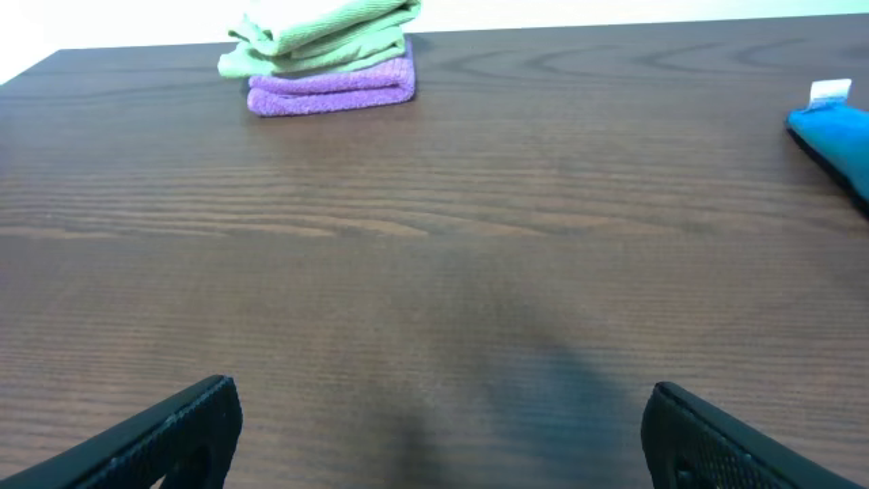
**what in-plane offset gets the end effector aligned with the purple cloth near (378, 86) in the wrist cam view
Tell me briefly.**
2.2in to the left and 1.0in up in the gripper's frame.

**what in-plane offset gets the end effector aligned with the small white tag in the wrist cam view
Tell me briefly.**
11.9in to the right and 1.1in up in the gripper's frame.

**Camera distance of the purple cloth? Tell me briefly.**
15.9in from the camera.

**Would the hand remain short of the small white tag following a 20in forward move along its axis?**
No

